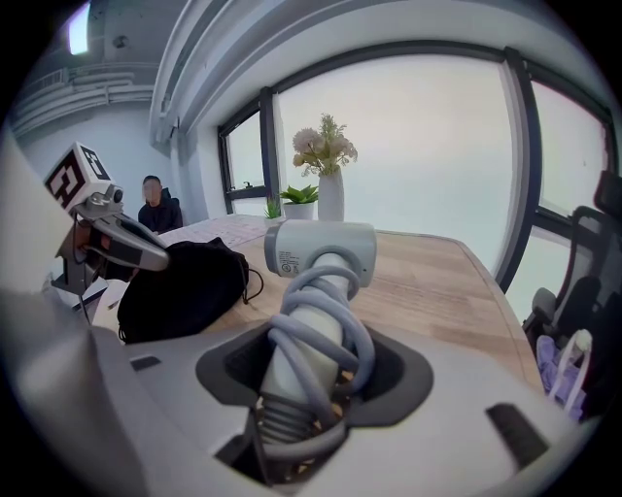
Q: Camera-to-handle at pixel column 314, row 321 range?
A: 0.08 meters
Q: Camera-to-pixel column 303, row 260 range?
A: 0.14 meters
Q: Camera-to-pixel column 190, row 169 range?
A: 1.50 meters
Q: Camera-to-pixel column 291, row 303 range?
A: 0.09 meters
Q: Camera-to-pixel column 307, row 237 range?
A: 0.14 meters
